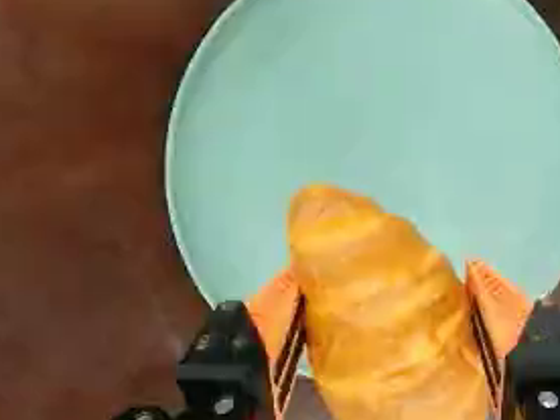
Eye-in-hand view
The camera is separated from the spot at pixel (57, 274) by 278 millimeters.
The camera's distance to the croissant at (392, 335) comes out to 155 millimeters.
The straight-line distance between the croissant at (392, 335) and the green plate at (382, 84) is 160 millimeters.
